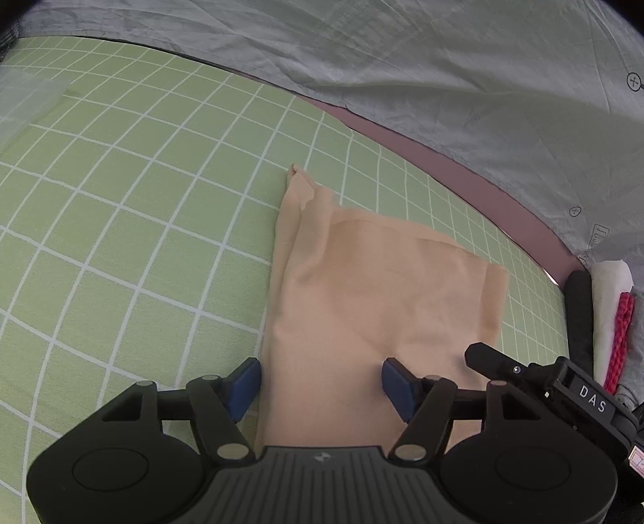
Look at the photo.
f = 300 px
Input: how far is the spot at pixel (392, 80) from the green grid mat at (121, 209) in real life
Reply in plain English.
Output: The distance is about 0.297 m.
Input: Distance from the spot at pixel (99, 375) to the spot at pixel (520, 396)? Reply in plain English.
Output: It comes to 0.183 m.
Input: From the camera's viewpoint, is the folded peach garment at (374, 290) closer in than the spot at pixel (438, 393)?
Output: No.
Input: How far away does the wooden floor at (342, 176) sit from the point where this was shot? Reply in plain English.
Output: There isn't a wooden floor in this view.
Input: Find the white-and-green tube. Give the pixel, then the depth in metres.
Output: No white-and-green tube in view, so I can't say.
